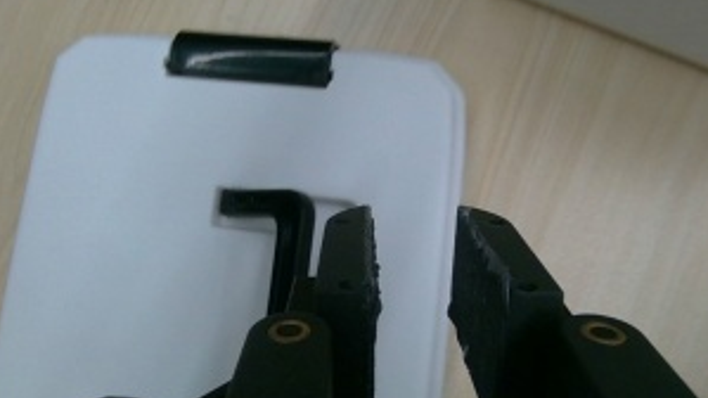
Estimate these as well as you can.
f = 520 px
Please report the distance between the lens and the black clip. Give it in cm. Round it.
21 centimeters
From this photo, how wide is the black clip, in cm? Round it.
2 centimeters
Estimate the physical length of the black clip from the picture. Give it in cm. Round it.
7 centimeters
